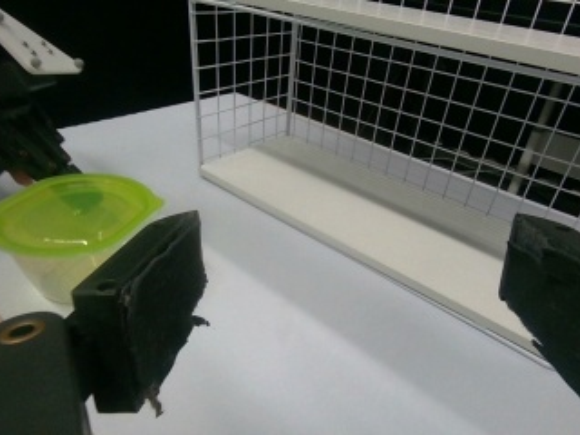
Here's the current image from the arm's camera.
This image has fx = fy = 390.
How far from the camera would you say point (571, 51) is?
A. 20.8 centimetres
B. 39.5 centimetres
A
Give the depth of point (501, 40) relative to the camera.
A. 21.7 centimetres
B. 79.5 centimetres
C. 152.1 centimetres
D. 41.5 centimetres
A
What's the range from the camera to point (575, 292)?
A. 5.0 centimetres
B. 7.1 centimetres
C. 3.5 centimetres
B
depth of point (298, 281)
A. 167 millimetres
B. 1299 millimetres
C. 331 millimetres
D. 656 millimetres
C
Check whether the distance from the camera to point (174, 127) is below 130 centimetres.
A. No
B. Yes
B
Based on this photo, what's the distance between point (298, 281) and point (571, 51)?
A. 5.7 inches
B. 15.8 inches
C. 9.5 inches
C
